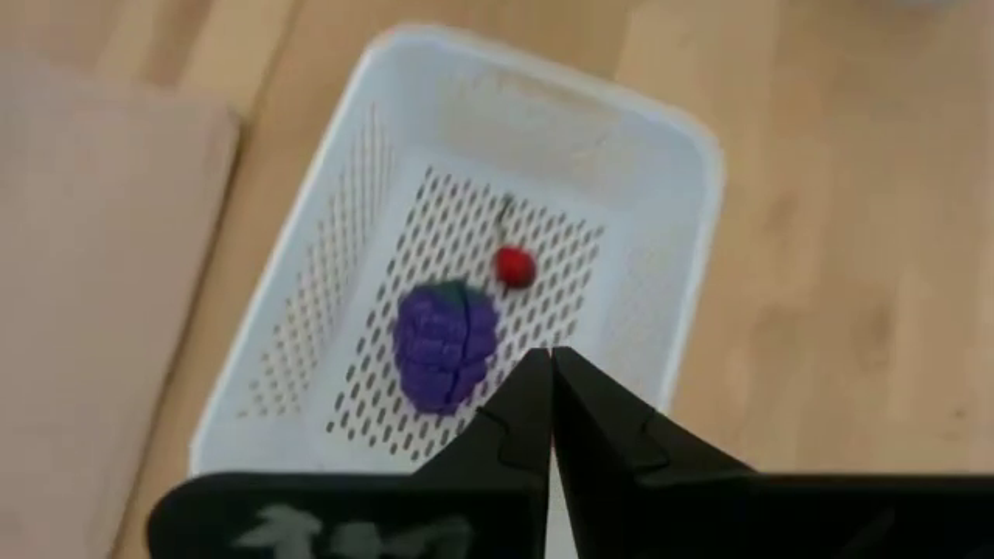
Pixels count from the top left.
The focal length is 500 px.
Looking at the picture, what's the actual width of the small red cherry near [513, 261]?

I'd say 2.0 cm.

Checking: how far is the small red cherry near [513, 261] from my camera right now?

25.8 cm, roughly.

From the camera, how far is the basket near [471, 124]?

The camera is 25.6 cm from the basket near [471, 124].

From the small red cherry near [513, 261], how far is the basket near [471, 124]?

I get 7.3 cm.

